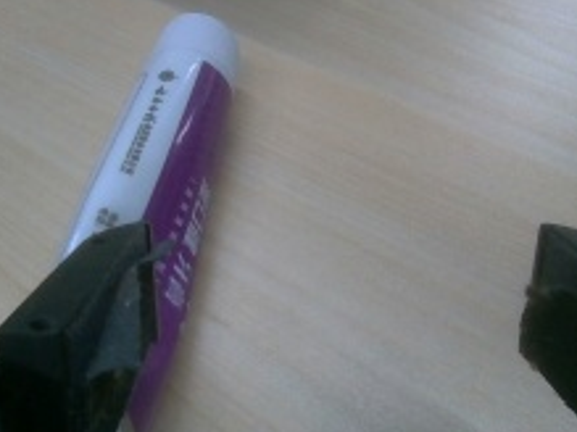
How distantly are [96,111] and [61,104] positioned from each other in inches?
0.56

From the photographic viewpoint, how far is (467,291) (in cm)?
15.3

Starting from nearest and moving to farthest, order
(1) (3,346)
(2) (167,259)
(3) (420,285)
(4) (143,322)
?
(1) (3,346)
(4) (143,322)
(2) (167,259)
(3) (420,285)

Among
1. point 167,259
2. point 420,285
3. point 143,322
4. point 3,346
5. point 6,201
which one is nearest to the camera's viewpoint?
point 3,346

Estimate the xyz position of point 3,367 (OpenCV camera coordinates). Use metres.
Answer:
(-0.033, 0.017, 0.065)

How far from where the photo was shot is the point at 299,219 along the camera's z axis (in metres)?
0.169

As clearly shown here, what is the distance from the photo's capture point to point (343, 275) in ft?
0.517

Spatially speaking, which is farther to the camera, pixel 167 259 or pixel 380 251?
pixel 380 251

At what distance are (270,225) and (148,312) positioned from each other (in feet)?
0.264

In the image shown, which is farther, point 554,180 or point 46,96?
point 46,96

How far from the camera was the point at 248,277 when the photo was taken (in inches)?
6.24

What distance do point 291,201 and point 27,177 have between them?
0.281 ft

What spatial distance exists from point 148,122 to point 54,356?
0.313ft

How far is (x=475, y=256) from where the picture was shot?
0.159 meters

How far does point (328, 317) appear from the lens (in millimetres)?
150

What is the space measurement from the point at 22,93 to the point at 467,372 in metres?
0.176

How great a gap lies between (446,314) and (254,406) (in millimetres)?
55

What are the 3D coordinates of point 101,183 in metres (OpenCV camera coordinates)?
(-0.045, -0.008, 0.139)

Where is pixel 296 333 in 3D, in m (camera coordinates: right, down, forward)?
(0.002, 0.030, 0.148)

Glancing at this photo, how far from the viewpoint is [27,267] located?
0.538 ft

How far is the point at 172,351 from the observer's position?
0.467 ft

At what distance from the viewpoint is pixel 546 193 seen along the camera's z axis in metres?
0.171

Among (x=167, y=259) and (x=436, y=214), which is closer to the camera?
(x=167, y=259)
